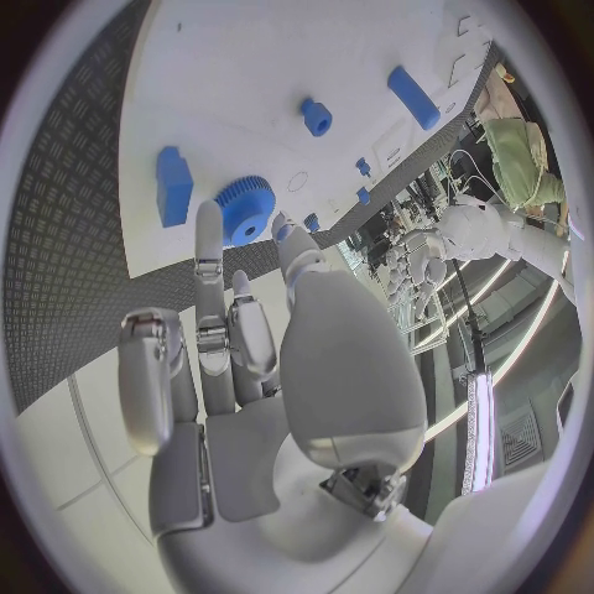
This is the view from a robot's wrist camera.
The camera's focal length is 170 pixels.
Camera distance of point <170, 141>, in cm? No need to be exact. Roughly 6 cm
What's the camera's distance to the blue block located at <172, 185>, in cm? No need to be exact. Roughly 5 cm
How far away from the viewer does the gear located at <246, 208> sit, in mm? Roughly 118 mm
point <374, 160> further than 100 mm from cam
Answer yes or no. Yes
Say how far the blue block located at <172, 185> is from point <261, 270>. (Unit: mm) Roughly 314 mm
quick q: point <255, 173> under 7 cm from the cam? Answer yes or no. No
